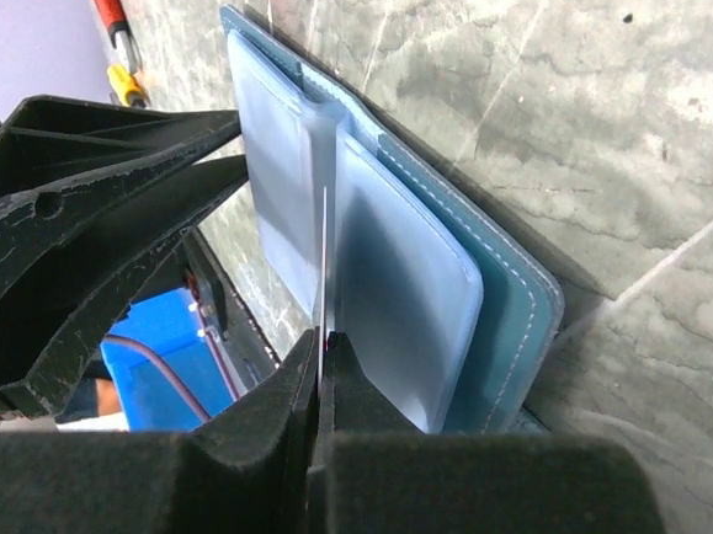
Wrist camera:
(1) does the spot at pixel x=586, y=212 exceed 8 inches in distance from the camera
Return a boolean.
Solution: false
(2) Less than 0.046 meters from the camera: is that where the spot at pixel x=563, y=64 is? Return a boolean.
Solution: false
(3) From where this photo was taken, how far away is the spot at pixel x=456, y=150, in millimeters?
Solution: Maybe 111 millimeters.
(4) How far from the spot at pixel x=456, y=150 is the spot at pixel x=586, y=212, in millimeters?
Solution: approx 33 millimeters
